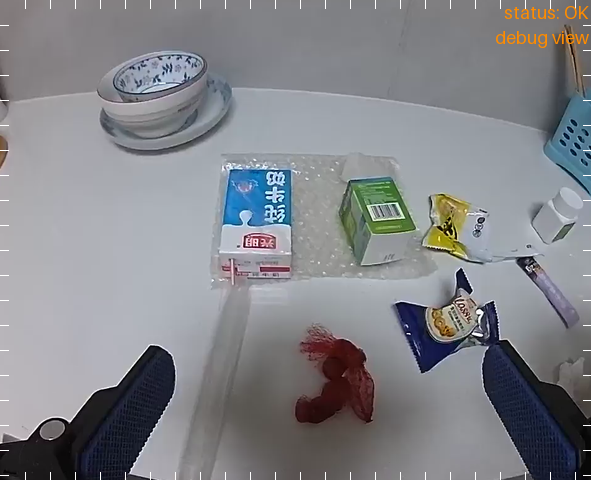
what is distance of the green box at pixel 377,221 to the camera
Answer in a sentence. The green box at pixel 377,221 lies at roughly 34.7 centimetres from the camera.
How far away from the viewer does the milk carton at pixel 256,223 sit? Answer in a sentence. The distance from the camera to the milk carton at pixel 256,223 is 35.0 centimetres.
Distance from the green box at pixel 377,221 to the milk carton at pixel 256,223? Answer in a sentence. The distance separating the milk carton at pixel 256,223 and the green box at pixel 377,221 is roughly 11.1 centimetres.
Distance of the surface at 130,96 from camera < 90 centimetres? Yes.
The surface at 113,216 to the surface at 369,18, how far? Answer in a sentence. A string stretched from the surface at 113,216 to the surface at 369,18 would measure 43.2 centimetres.
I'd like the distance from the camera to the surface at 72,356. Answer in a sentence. Along the camera's viewing axis, the surface at 72,356 is 30.6 centimetres out.
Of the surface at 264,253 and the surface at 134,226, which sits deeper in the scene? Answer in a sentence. Of the surface at 264,253 and the surface at 134,226, the one with the larger depth is the surface at 134,226.
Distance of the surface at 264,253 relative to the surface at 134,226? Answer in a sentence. The surface at 134,226 and the surface at 264,253 sit about 17.2 centimetres from each other.
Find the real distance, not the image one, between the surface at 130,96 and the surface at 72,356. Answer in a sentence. The Euclidean distance from the surface at 130,96 to the surface at 72,356 measures 30.1 centimetres.
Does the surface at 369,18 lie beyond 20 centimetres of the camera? Yes.
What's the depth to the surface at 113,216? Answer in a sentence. The distance from the camera to the surface at 113,216 is 41.0 centimetres.
